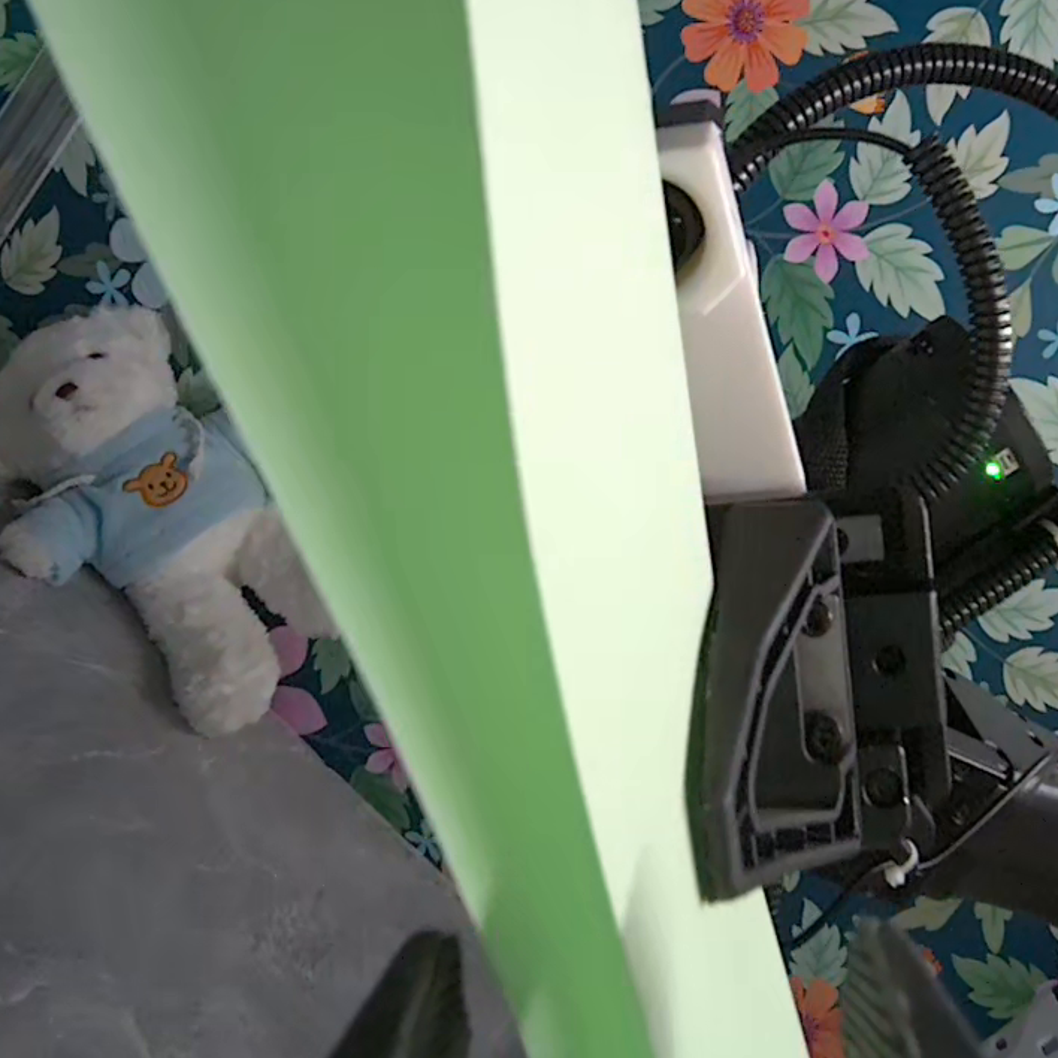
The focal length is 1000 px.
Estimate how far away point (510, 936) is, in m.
0.11
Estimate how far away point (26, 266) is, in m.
0.81
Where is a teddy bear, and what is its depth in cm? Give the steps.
Position in the image: (154, 496)
Edge pixels: (20, 343), (262, 715)
Size in pixels = √((262 − 20)² + (715 − 343)²) = 444 px
Actual size ≈ 30.5 cm
Depth = focal length × actual size / size in pixels = 1000 × 30.5 / 444 = 68.7 cm
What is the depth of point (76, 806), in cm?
58.3
